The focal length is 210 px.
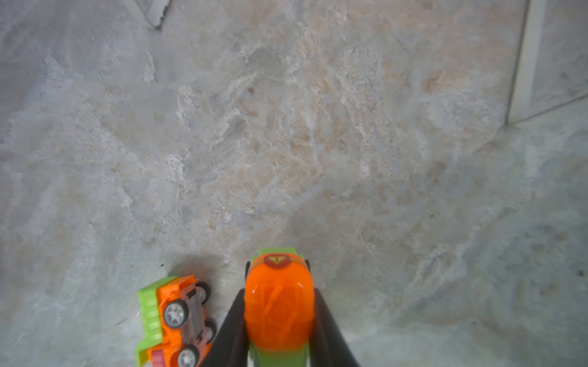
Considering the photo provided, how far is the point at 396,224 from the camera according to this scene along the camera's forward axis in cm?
14.2

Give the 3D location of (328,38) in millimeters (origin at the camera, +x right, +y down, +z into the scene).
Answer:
(39, -106, 160)

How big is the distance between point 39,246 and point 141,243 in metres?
0.07

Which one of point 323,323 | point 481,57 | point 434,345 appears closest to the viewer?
point 323,323

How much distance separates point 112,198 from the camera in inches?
5.79

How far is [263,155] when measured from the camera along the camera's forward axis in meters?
0.15

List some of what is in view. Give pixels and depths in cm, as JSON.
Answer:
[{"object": "grey marbled floor", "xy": [318, 143], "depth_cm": 15.0}, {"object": "orange drum", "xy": [279, 320], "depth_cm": 7.1}]

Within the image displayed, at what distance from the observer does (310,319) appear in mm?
73

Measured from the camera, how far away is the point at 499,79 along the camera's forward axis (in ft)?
0.50

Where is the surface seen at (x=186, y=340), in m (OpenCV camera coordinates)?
(-0.049, 0.080, 0.111)

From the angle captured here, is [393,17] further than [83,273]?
Yes

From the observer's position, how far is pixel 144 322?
11.3cm

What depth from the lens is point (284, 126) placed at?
152 millimetres

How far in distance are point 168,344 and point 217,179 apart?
3.67 inches

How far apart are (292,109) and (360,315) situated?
14.1cm

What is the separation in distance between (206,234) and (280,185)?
60mm

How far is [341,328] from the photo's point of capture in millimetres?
134

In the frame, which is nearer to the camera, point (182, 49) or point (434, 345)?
point (434, 345)
